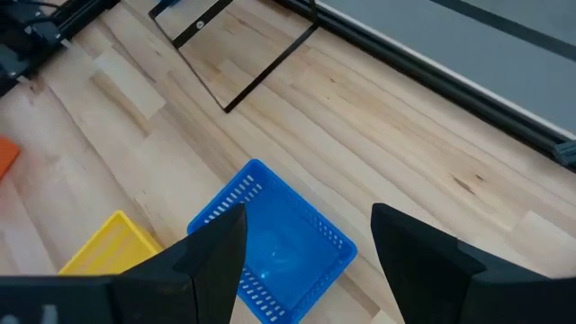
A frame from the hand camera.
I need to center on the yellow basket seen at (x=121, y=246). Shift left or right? Confirmed: left.
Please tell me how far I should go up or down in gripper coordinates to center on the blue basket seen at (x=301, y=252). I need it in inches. It's 6.4 in down.
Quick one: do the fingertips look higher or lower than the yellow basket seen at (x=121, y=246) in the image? The fingertips are higher in the image.
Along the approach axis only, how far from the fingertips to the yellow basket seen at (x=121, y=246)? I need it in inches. Around 8.6 in forward.
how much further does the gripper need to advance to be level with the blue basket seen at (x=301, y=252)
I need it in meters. Estimated 0.190 m.
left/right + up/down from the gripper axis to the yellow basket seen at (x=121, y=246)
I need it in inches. Move 8.8 in left and 6.9 in down.
